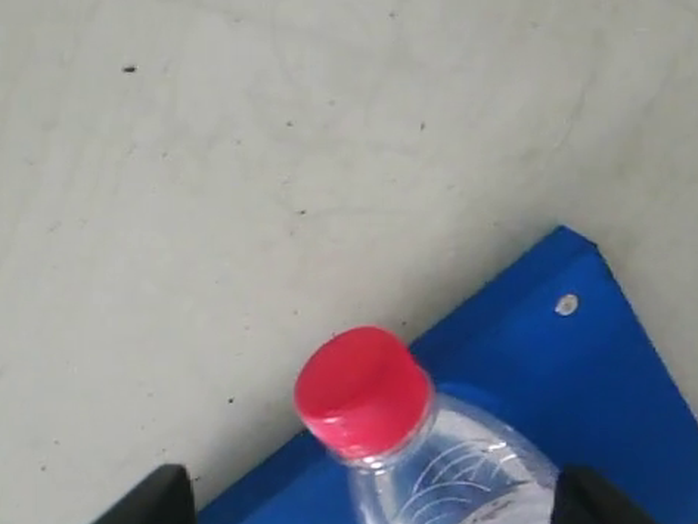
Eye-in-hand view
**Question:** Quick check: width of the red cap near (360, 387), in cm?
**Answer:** 3.2 centimeters

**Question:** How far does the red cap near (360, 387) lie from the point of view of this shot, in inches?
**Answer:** 7.0 inches

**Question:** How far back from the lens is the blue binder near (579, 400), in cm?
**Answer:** 25.8 centimeters

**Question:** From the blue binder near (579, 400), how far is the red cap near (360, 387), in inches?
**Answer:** 4.4 inches

